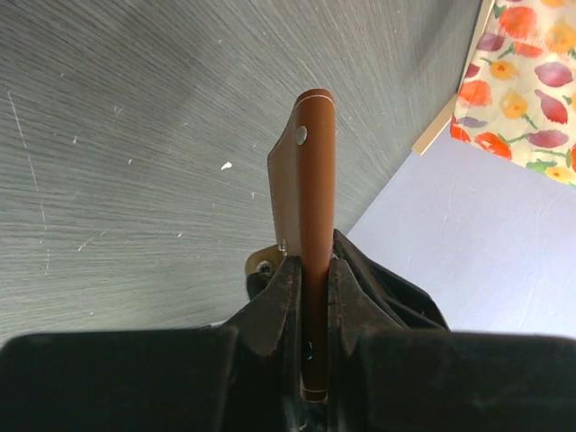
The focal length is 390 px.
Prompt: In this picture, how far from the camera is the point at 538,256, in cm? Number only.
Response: 65.2

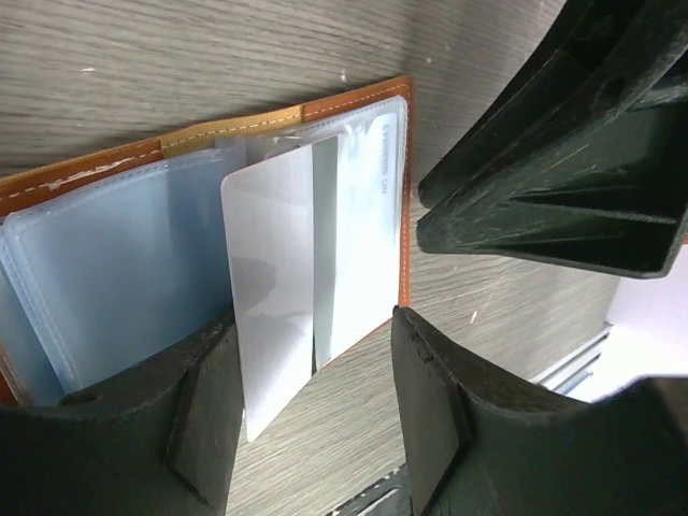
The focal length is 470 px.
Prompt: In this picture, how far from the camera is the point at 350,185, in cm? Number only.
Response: 14.9

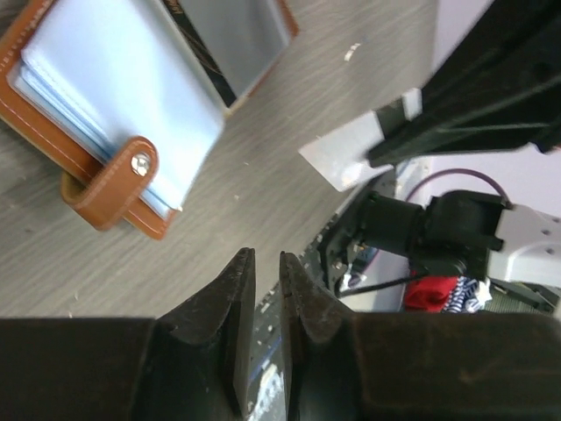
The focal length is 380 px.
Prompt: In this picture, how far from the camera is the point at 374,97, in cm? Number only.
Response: 42.1

